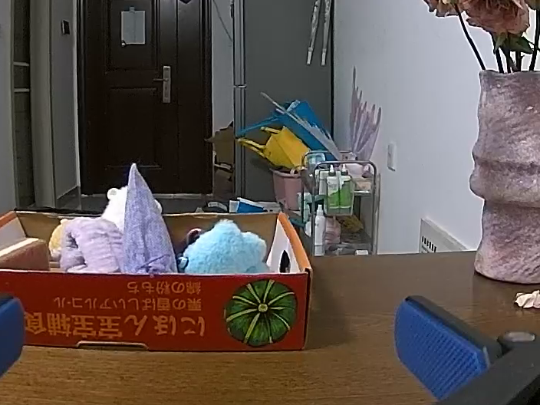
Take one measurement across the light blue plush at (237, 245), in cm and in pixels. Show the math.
True span ~ 7.1 cm
Endpoints: (188, 247), (265, 245)
Apparent span = sqrt((265 - 188)**2 + (247 - 245)**2) = 77 px
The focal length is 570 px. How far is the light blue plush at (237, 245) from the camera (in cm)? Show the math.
Distance = focal length * true span / apparent span = 570 * 7.1 / 77 = 52.6 cm
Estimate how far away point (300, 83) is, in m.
3.108
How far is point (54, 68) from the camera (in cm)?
427.5
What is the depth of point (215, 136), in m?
4.791
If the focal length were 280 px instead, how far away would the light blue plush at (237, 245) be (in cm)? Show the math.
Distance = focal length * true span / apparent span = 280 * 7.1 / 77 = 25.8 cm
